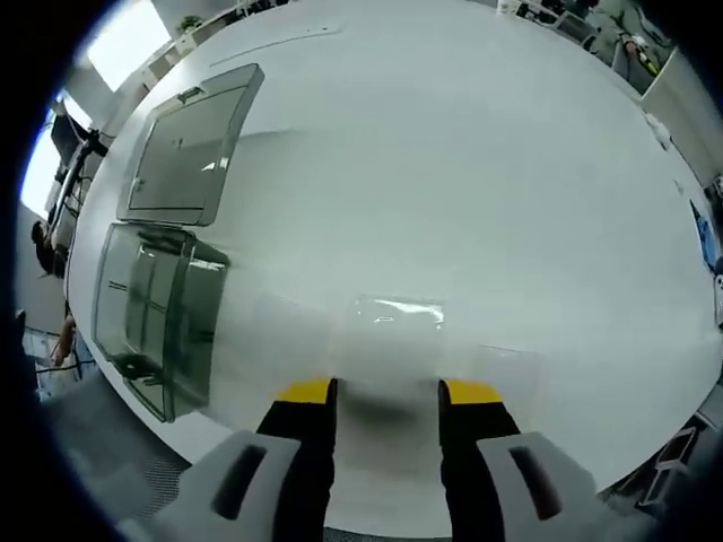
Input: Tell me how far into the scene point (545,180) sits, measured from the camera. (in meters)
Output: 0.15 m or so.
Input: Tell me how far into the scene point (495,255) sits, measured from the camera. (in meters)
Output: 0.14 m or so.
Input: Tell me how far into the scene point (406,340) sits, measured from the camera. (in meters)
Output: 0.13 m or so.
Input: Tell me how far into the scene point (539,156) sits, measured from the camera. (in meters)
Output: 0.15 m or so.
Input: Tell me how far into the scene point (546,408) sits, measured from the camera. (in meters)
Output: 0.11 m or so.
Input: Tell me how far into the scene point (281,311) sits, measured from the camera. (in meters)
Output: 0.13 m or so.
